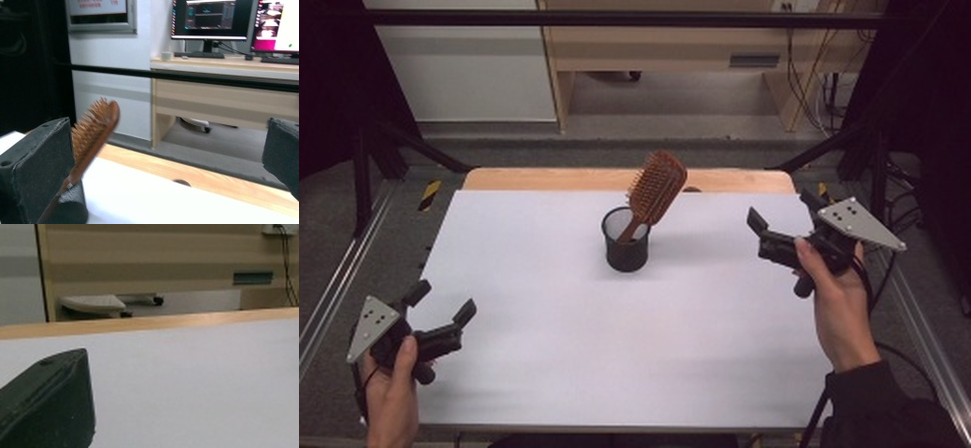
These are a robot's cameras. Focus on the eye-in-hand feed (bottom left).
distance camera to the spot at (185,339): 0.44 meters
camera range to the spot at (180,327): 0.52 meters
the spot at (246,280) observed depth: 1.62 meters
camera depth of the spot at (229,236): 1.51 meters
